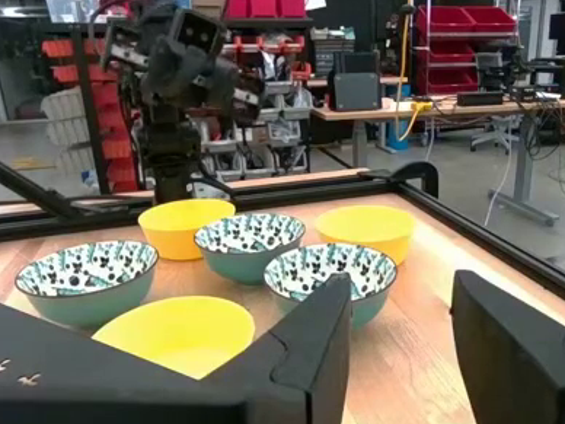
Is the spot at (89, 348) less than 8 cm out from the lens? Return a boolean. False
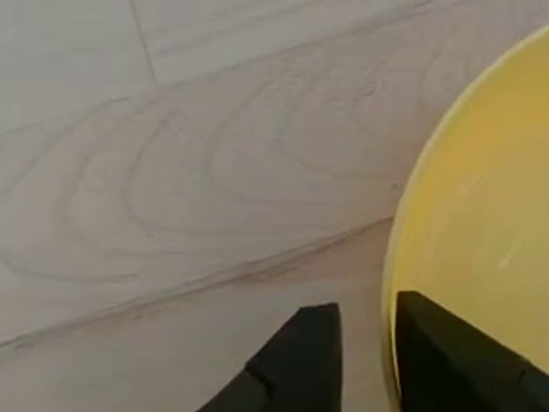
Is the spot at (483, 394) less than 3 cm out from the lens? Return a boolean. False
